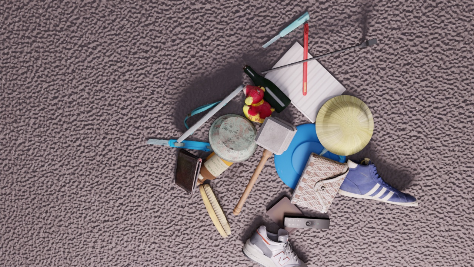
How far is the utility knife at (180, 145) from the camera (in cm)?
108.8
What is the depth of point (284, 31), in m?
1.01
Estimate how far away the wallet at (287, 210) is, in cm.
110.7
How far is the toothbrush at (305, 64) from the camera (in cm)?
101.6
